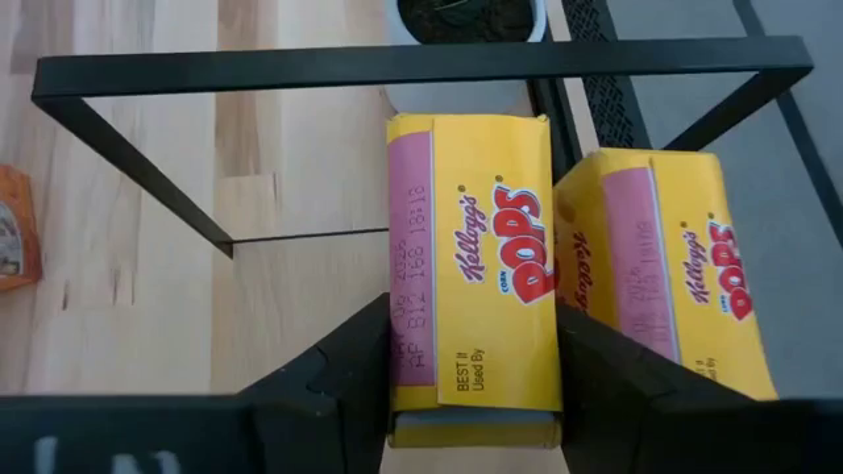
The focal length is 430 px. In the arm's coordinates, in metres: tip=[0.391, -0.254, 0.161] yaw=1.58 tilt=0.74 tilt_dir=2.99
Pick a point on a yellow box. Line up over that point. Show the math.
Yellow box: pixel (468, 282)
Where the gripper would land: (465, 310)
Offset right in the image ≈ -0.005 m
Offset up in the image ≈ 0.000 m
Image right, in the arm's axes = (cos(yaw), sin(yaw)) = (cos(1.58), sin(1.58)) = (-0.009, 1.000)
Image up, in the arm's axes = (-sin(yaw), cos(yaw)) = (-1.000, -0.009)
Move = offset right × image right + offset up × image up = -0.005 × (-0.009, 1.000) + 0.000 × (-1.000, -0.009) = (0.000, -0.005) m
New position = tip + move = (0.391, -0.254) + (0.000, -0.005) = (0.391, -0.259) m
Length of the move = √(0.000² + (-0.005)²) = 0.005 m
Lined up to begin with (within 0.02 m)? 0.005 < 0.02, so yes
